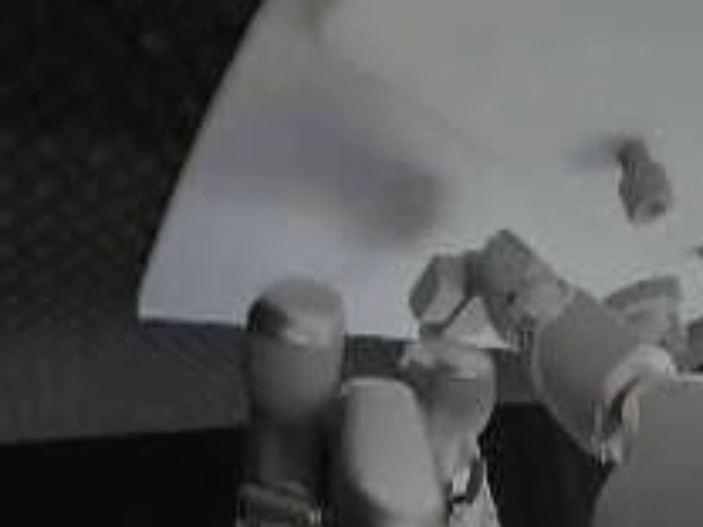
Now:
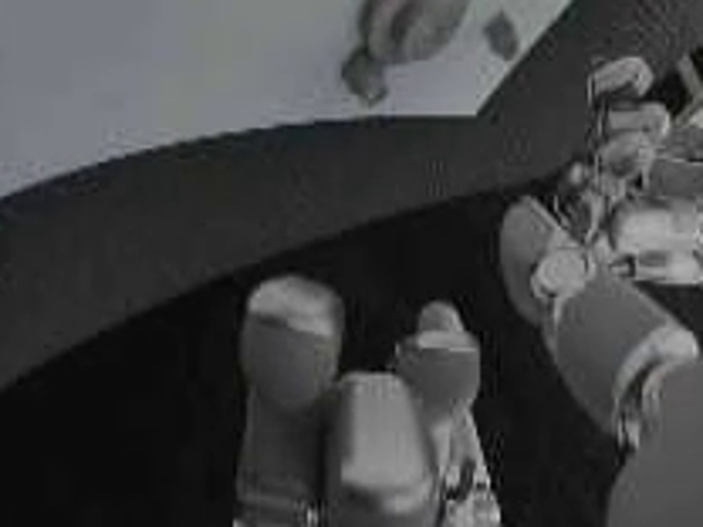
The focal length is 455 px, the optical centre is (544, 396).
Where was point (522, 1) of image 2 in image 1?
[688, 305]
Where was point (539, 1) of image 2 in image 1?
[698, 305]
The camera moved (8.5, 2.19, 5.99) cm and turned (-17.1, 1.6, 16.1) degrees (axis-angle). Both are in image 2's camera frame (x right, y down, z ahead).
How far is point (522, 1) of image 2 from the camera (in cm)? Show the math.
Match in image 1: (688, 305)
Lens distortion: too large to triangulate
Depth by eye: about 25.5 cm
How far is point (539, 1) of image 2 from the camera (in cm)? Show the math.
Match in image 1: (698, 305)
Lens distortion: too large to triangulate
Depth by eye: about 26.7 cm
